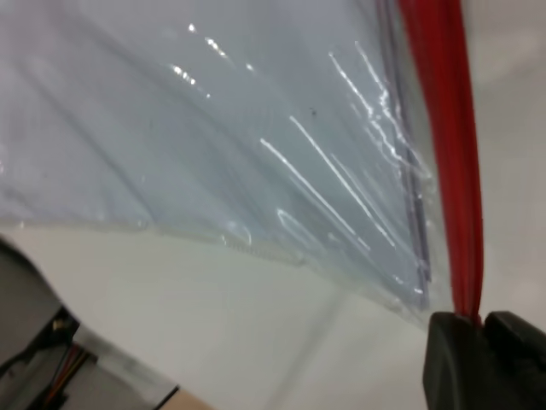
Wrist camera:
farther from viewpoint the spot at pixel column 284, row 375 vs the spot at pixel column 73, row 178 - The spot at pixel column 284, row 375.
distance camera to the spot at pixel column 274, row 342 - 24.8 centimeters.
depth to the spot at pixel column 176, row 130 - 18.2 centimeters.
depth to the spot at pixel column 43, row 176 - 22.8 centimeters.
